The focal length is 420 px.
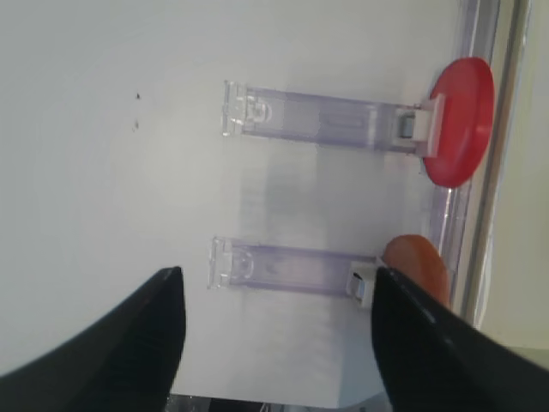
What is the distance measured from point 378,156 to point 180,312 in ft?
0.779

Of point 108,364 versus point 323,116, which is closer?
point 108,364

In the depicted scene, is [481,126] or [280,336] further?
[280,336]

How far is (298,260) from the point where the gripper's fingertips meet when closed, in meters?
0.208

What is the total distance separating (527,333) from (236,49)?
0.319 metres

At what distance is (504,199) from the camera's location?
327 millimetres

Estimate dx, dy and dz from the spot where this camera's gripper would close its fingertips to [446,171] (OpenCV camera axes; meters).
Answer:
(0.106, -0.038, 0.143)

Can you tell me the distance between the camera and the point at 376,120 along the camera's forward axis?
316 mm

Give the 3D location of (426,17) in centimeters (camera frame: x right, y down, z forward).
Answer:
(11.1, -12.4, 31.0)

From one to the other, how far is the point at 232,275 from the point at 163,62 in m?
0.168

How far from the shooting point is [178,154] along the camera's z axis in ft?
1.033

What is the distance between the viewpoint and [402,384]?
0.096 m

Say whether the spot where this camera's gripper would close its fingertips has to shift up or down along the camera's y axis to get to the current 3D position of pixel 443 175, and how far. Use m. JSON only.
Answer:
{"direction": "up", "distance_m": 0.035}

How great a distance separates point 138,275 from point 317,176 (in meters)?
0.157

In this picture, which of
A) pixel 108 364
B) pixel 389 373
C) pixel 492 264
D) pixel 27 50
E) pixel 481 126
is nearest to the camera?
pixel 108 364

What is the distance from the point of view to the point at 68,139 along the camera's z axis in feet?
1.024

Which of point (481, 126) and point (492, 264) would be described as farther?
point (492, 264)

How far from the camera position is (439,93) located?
28.0 centimetres

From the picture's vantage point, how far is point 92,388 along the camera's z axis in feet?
0.212

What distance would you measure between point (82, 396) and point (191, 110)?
0.267m

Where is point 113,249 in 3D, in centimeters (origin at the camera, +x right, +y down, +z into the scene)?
(-12.3, 4.8, 32.2)

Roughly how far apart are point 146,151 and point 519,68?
0.913 ft

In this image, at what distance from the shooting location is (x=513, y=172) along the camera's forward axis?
324mm

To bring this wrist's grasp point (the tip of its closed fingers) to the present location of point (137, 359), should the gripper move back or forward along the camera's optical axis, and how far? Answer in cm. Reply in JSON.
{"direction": "back", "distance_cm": 3.6}

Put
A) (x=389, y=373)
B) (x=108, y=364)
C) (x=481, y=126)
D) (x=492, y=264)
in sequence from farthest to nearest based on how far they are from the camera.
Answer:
(x=492, y=264)
(x=481, y=126)
(x=389, y=373)
(x=108, y=364)

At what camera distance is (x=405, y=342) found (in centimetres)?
9.4

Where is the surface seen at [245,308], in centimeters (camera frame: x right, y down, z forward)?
(-2.3, 9.5, 33.0)
